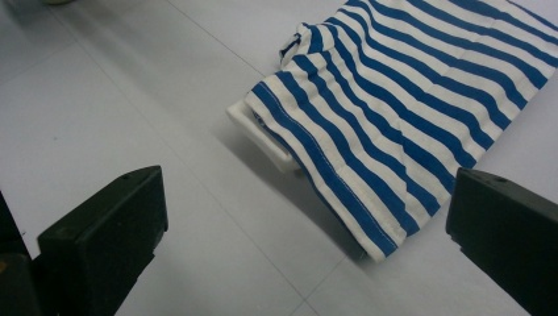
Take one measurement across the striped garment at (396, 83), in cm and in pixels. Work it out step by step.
Physical size ~ 13.7 cm
Endpoints: (324, 21), (479, 155)
Size in the image = sqrt((479 - 324)**2 + (155 - 21)**2) = 205 px
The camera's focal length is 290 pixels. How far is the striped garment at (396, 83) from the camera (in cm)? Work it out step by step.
Distance = focal length * physical size / size in the image = 290 * 13.7 / 205 = 19.4 cm
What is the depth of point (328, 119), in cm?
17.0
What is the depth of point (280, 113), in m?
0.163
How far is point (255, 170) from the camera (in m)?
0.194
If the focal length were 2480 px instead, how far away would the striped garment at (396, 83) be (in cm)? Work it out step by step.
Distance = focal length * physical size / size in the image = 2480 * 13.7 / 205 = 165.7 cm
